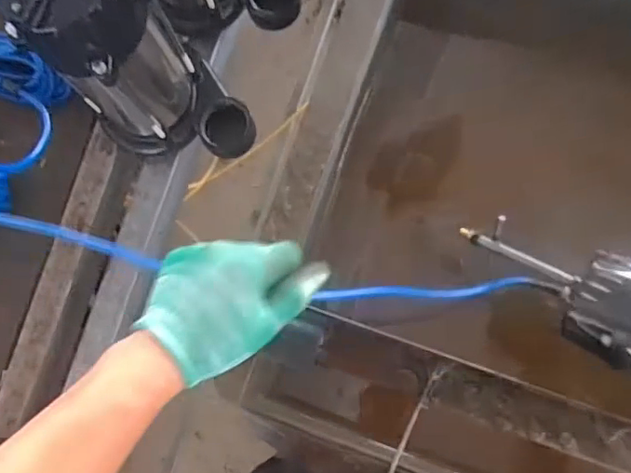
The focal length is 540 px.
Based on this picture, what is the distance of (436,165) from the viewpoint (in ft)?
2.751

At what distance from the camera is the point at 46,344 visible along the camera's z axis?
555 mm

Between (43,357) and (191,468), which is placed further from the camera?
(191,468)

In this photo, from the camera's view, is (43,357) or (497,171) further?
(497,171)

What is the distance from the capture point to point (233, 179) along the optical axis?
4.440ft

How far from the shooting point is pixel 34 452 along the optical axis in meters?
0.311

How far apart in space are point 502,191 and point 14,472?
75.3 cm

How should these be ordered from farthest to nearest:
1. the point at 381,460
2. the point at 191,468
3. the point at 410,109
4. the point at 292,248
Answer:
1. the point at 191,468
2. the point at 410,109
3. the point at 381,460
4. the point at 292,248

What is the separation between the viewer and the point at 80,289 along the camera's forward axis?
1.902 ft

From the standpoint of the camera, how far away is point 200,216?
4.323 feet

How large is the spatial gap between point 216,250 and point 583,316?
33.3 centimetres

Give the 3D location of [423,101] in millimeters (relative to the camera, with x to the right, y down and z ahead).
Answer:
(149, -185, 800)

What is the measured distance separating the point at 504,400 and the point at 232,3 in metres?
0.482

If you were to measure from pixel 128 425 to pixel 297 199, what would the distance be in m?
0.296

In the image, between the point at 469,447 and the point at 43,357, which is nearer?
the point at 43,357

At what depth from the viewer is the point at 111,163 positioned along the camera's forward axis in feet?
1.923

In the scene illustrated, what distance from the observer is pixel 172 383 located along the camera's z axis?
0.361m

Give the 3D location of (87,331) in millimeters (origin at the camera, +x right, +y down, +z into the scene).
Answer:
(-246, 103, 562)

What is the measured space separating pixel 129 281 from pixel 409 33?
48.7 centimetres

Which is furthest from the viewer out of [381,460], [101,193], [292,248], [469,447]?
[469,447]

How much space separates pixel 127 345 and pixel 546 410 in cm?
38.9

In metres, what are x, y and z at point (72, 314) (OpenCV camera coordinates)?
(-0.268, 0.086, 0.574)

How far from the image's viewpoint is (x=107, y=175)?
0.585 meters
